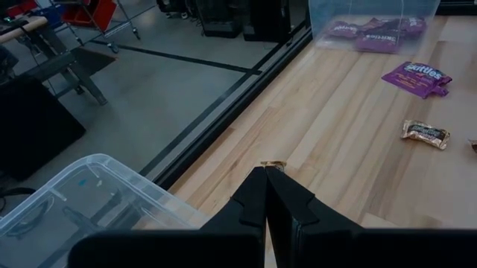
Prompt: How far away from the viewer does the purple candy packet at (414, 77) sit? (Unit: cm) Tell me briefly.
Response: Estimated at 40.1 cm.

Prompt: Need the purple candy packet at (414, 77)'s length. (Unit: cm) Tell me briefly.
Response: That's around 9.0 cm.

